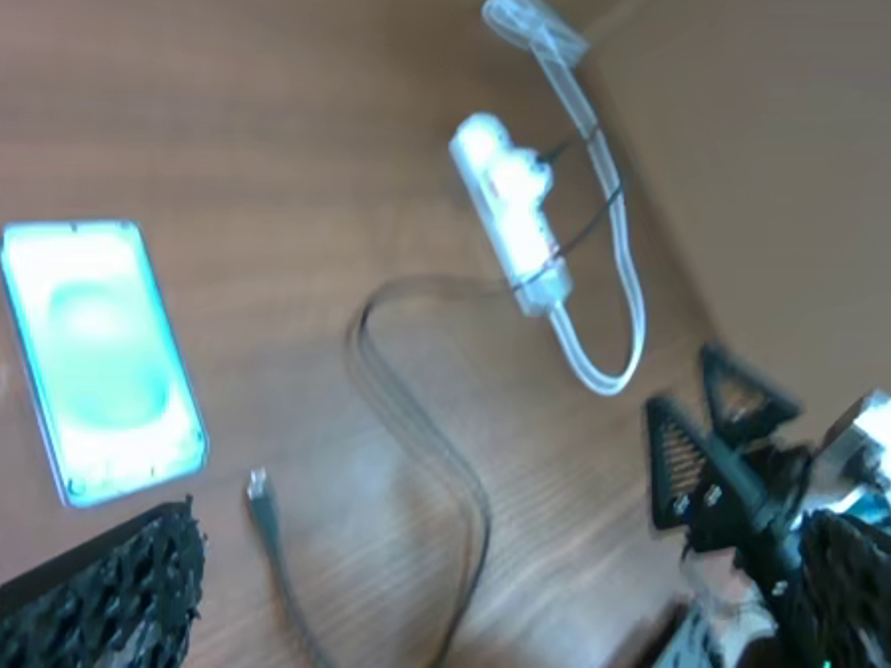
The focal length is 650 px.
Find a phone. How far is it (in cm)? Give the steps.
Pixel: (124, 435)
Edges: (68, 221), (138, 489)
Size in pixels = √((138 − 68)² + (489 − 221)²) = 277 px
Real size ≈ 15.6 cm
Distance from the camera = focal length × real size ÷ size in pixels = 650 × 15.6 ÷ 277 = 36.6 cm
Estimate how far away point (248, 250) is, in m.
0.441
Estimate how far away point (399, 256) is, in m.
0.542
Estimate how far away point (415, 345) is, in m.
0.513
